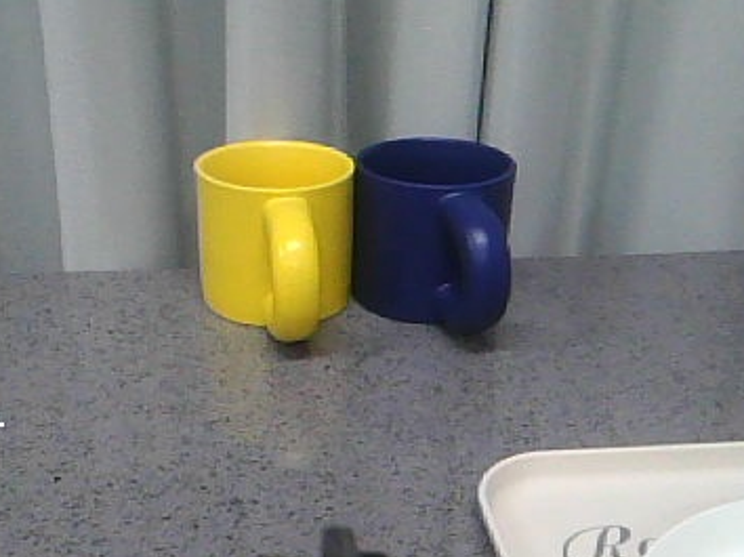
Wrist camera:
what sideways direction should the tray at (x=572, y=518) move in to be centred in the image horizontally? left
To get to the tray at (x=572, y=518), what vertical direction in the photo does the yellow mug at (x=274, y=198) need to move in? down
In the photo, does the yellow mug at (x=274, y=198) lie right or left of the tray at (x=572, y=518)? left
